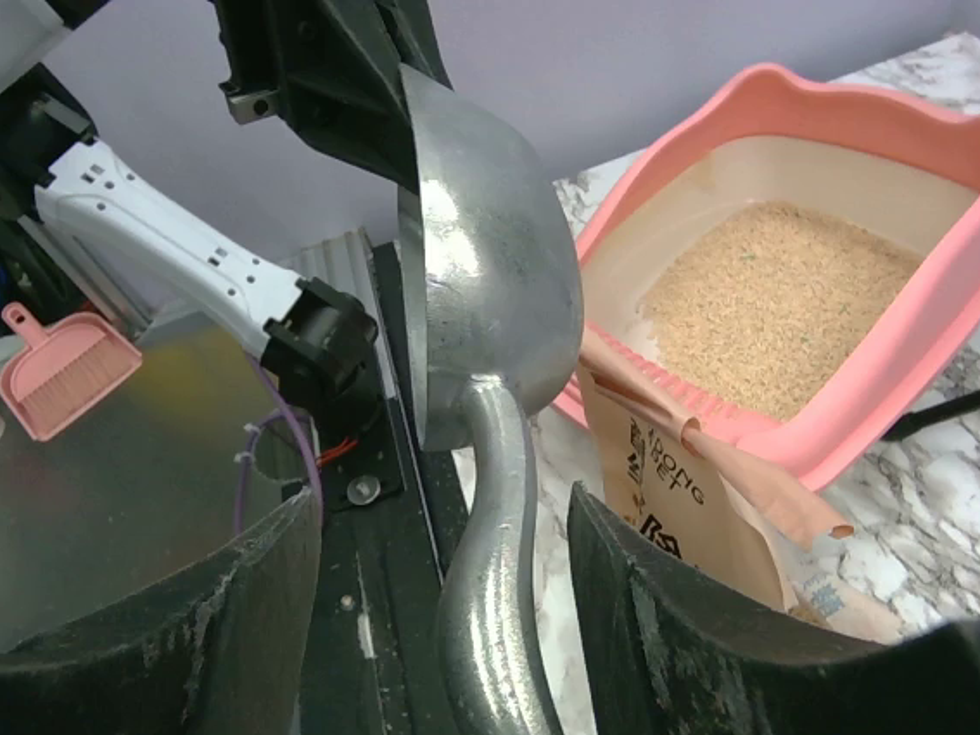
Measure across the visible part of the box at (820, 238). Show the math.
True size ≈ 27.6 cm
Opposite edges: (686, 120), (951, 355)
Size in the image = √((951 - 686)² + (355 - 120)²) = 354 px
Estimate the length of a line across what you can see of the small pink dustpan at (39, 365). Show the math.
True size ≈ 14.2 cm
Opposite edges: (0, 397), (99, 317)
Size in the image = √((99 - 0)² + (397 - 317)²) = 127 px
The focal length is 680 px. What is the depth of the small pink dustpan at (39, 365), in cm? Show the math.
Depth = focal length · true size / size in the image = 680 · 14.2 / 127 = 76.0 cm
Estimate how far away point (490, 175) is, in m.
0.152
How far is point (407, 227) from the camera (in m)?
0.248
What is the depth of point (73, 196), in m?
0.481
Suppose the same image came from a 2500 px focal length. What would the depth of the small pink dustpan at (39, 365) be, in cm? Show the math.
Depth = focal length · true size / size in the image = 2500 · 14.2 / 127 = 279.5 cm
